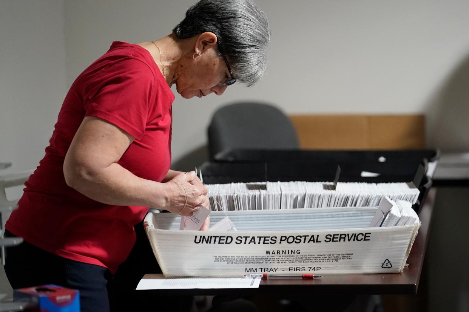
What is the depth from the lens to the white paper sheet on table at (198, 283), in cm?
269.7
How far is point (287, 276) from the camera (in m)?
2.73
